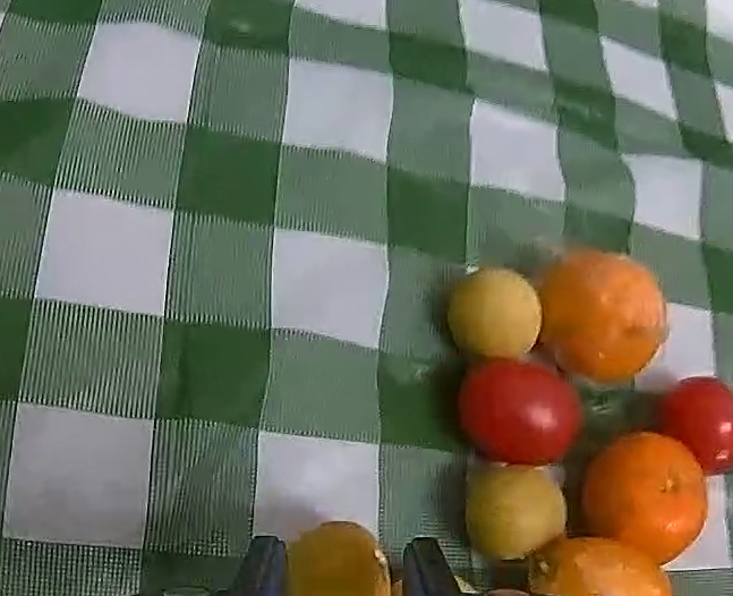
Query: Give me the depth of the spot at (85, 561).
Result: 17.7 centimeters
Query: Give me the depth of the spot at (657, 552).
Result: 21.5 centimeters
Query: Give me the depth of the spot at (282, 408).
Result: 21.0 centimeters
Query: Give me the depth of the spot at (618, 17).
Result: 32.5 centimeters
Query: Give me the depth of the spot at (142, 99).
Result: 22.8 centimeters
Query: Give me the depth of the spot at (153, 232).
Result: 21.5 centimeters
